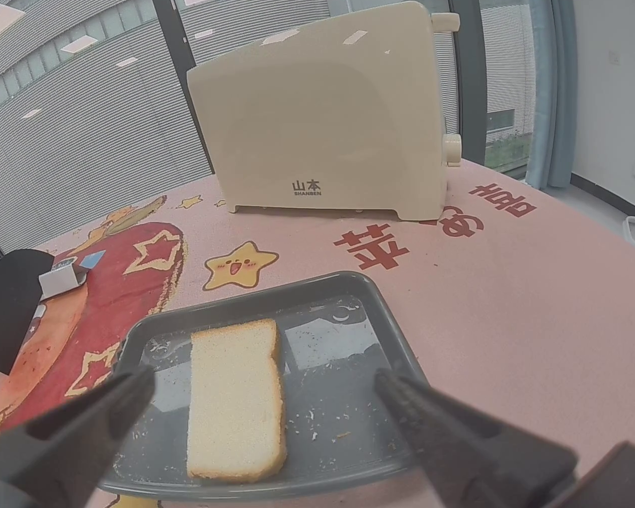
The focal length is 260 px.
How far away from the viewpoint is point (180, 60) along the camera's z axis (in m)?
0.730

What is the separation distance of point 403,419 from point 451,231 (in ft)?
0.518

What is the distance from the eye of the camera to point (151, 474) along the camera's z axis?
8.2 centimetres

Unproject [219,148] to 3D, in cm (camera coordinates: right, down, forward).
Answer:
(-9.7, -10.8, 24.1)

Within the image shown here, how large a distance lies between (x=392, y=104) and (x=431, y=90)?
0.030 m

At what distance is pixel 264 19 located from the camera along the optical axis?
810mm

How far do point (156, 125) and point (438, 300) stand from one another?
3.831 feet

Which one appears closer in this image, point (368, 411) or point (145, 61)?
point (368, 411)

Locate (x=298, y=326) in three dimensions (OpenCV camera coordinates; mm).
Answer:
(-10, 42, 148)

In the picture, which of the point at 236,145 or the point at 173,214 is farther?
the point at 173,214

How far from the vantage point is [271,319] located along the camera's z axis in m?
0.154

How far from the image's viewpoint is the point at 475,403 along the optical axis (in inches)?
3.99

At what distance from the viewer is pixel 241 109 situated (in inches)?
8.07

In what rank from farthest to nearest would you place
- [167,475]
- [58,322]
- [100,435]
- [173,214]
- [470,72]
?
[470,72] → [173,214] → [58,322] → [167,475] → [100,435]

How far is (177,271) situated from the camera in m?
0.213

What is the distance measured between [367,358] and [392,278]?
0.062 meters

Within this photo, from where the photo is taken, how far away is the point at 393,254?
0.624 ft

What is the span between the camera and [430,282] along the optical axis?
0.163 m

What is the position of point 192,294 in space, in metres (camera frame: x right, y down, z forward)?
(-0.095, 0.033, 0.186)

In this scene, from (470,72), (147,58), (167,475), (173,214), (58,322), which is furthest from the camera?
(470,72)

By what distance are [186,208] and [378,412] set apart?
337 mm

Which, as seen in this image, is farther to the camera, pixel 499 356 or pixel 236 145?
pixel 236 145

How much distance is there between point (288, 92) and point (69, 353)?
274 mm
